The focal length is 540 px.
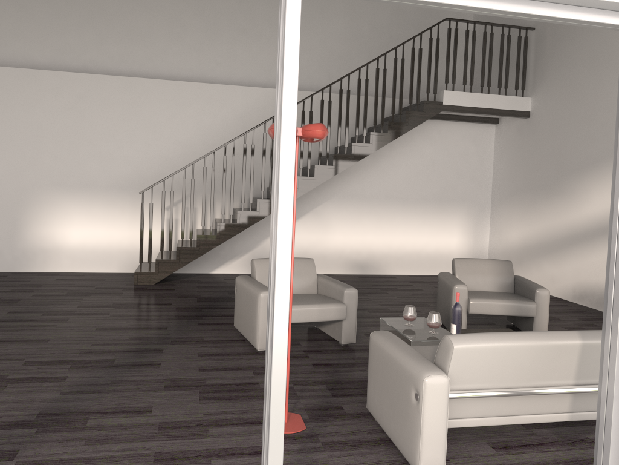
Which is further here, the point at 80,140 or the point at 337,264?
the point at 337,264

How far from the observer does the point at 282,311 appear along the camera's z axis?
1.95m

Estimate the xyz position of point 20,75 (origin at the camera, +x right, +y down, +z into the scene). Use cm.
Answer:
(-424, -198, 784)

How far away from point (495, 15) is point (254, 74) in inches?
303

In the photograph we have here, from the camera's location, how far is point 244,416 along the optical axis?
330 centimetres

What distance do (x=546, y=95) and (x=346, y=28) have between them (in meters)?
3.77

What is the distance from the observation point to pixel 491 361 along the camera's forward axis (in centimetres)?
271

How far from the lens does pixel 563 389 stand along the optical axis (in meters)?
2.83

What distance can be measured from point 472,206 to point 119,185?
5937 mm

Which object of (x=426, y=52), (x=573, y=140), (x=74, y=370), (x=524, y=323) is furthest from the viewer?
(x=426, y=52)

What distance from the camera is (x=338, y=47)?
387 inches

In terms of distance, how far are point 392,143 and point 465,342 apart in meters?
6.72

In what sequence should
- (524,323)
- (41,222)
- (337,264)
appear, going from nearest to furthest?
(524,323) < (41,222) < (337,264)

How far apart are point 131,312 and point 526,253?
602 centimetres

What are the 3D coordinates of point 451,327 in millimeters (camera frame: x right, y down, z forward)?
(1156, 941, 4370)

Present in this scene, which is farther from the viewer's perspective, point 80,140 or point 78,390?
point 80,140

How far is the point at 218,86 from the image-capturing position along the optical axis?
27.7ft

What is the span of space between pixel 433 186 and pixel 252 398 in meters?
6.47

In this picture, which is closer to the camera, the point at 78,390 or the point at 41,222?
the point at 78,390

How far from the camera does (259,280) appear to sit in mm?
5142

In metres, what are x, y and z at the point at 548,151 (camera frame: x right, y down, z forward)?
(3.59, -0.91, 8.03)

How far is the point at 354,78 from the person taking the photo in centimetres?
994

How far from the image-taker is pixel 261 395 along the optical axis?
3.64 metres
